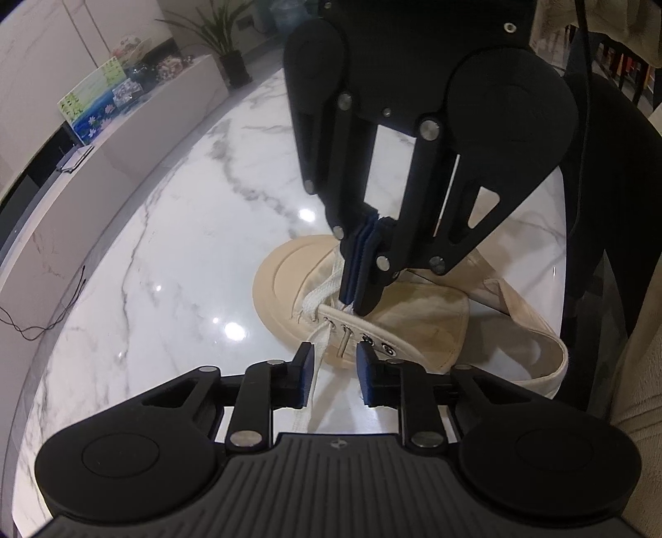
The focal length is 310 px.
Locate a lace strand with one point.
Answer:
[320, 353]

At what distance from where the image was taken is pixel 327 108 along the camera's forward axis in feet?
0.396

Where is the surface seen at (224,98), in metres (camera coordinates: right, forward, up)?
(-0.636, 1.468, 1.007)

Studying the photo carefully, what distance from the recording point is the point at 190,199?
1.306 ft

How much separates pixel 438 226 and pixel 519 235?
226mm

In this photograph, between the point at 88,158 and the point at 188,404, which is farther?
the point at 88,158

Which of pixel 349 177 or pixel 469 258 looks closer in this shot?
pixel 349 177

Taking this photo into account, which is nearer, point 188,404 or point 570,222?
point 188,404

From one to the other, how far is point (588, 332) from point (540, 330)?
1.559 ft

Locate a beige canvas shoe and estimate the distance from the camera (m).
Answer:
(413,314), 0.196 m

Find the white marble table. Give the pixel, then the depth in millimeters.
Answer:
(173, 257), 347 millimeters

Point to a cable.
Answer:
(38,331)

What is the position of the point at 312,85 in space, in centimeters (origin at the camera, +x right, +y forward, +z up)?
(-1.1, 11.8, 8.4)

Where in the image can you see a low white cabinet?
(123, 137)

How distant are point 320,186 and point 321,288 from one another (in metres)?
0.068

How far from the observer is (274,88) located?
539mm

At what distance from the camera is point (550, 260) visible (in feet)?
0.833

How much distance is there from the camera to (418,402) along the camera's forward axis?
0.084m

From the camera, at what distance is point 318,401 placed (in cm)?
23.4

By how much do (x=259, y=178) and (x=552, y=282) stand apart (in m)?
0.366

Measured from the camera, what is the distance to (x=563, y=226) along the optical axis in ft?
0.880

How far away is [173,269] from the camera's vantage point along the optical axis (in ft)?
1.100
